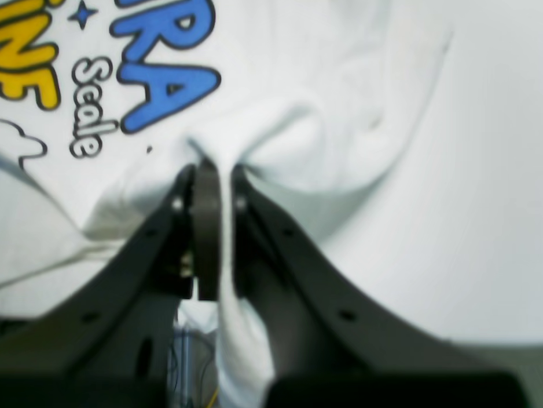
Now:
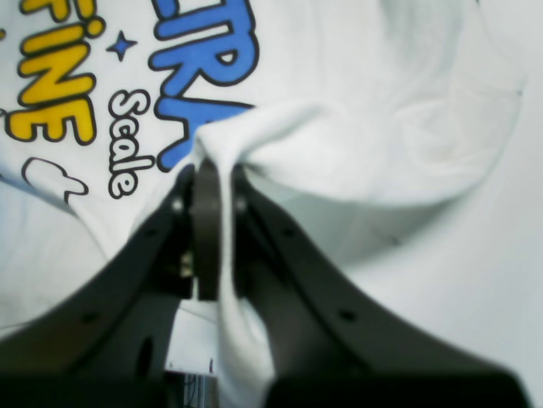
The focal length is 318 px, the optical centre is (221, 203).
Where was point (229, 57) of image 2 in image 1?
[187, 22]
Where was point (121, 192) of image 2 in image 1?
[84, 154]
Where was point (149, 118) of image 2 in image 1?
[112, 84]
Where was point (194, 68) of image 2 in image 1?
[154, 33]
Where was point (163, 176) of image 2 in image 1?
[127, 139]
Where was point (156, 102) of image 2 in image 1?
[118, 68]
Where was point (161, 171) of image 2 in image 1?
[125, 134]
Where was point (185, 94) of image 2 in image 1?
[146, 59]
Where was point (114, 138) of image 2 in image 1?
[79, 104]
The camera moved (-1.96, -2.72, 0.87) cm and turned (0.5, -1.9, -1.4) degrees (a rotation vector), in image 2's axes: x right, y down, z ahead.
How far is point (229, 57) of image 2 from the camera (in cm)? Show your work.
In image 1: (187, 22)
Lens distortion: small
Corrected for the turn = (187, 22) rotated by (-0.5, 1.9, 1.4) degrees = (202, 26)
Disparity in y = 26 - 57 = -31 px
Pixels from centre = 26 - 203 = -177 px
Depth = (focal length * move down - pixels from centre * move ahead) / disparity = (318 * (-2.72) - (-177) * 0.87) / (-31) = (-864.96 - (-153.99)) / (-31) = -710.97 / (-31) = 22.9 cm
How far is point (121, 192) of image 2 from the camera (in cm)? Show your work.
In image 1: (84, 154)
Lens distortion: small
Corrected for the turn = (84, 154) rotated by (-0.5, 1.9, 1.4) degrees = (98, 154)
Disparity in y = 154 - 192 = -38 px
Pixels from centre = 154 - 203 = -49 px
Depth = (focal length * move down - pixels from centre * move ahead) / disparity = (318 * (-2.72) - (-49) * 0.87) / (-38) = (-864.96 - (-42.63)) / (-38) = -822.33 / (-38) = 21.6 cm
